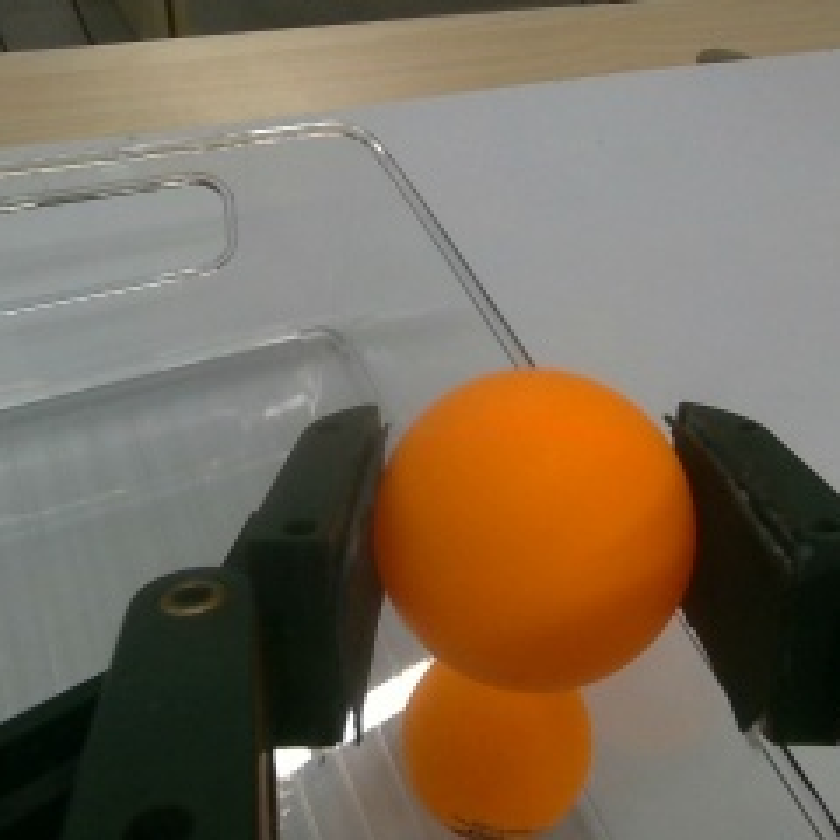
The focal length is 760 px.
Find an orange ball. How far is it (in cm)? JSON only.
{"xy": [533, 530], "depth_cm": 7.0}
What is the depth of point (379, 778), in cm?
17.5
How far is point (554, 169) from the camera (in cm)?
32.5
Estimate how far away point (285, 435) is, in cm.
22.4
